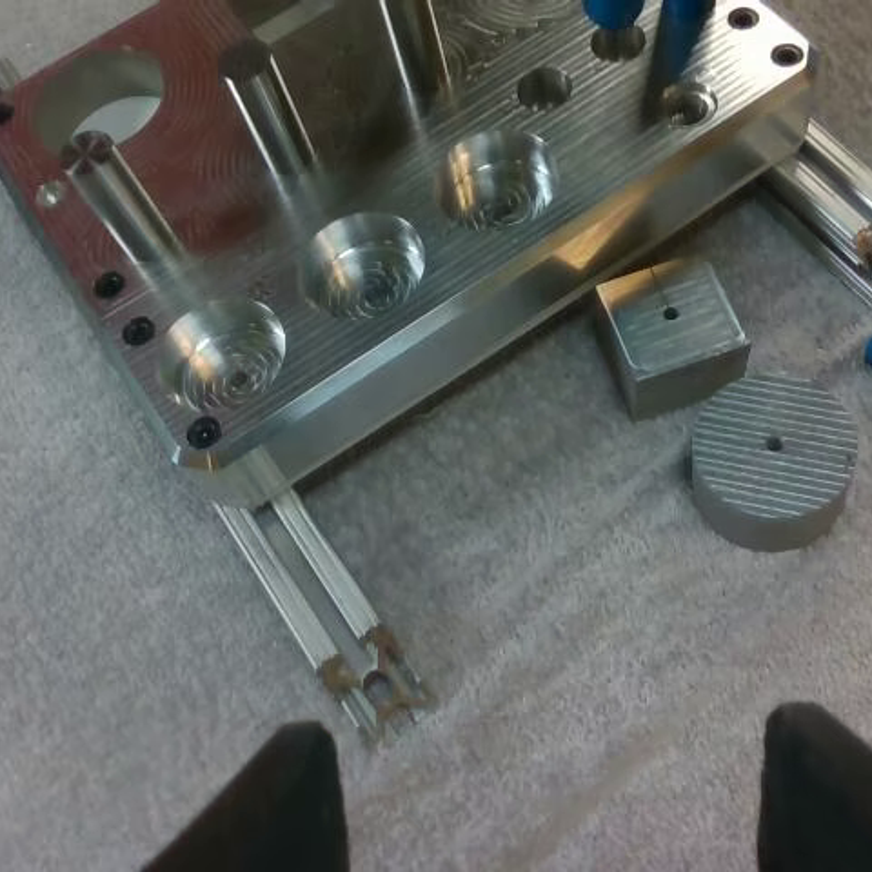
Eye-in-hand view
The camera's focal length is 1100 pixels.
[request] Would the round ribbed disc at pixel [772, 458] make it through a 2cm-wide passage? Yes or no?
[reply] No.
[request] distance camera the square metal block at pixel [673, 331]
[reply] 35.7cm.
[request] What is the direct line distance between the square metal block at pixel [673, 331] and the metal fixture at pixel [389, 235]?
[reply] 9.6cm.
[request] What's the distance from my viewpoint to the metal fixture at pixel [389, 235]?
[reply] 35.6cm.
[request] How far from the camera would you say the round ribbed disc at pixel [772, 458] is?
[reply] 33.4cm.
